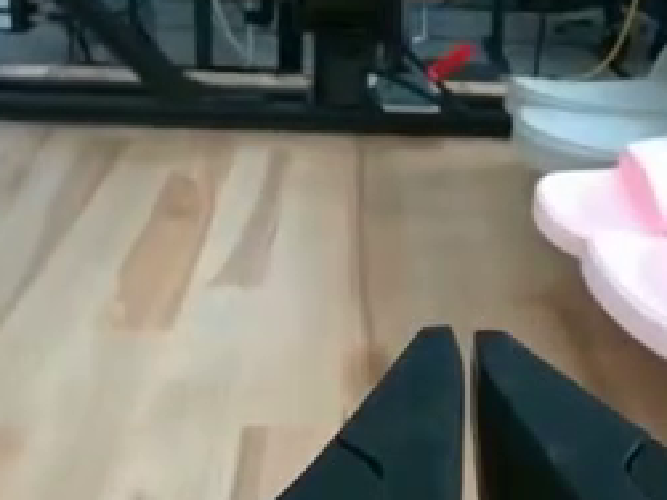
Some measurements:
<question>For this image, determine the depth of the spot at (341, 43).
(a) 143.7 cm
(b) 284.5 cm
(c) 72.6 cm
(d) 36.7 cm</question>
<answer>(c)</answer>
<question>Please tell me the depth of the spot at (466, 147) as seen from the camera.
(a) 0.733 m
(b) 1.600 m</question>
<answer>(a)</answer>
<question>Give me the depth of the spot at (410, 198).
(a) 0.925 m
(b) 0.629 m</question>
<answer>(b)</answer>
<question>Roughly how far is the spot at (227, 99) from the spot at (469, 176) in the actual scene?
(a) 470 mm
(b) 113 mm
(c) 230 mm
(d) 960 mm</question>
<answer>(c)</answer>
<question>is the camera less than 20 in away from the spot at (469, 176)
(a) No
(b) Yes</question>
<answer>(a)</answer>
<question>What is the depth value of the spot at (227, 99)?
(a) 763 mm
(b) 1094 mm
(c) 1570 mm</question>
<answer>(a)</answer>
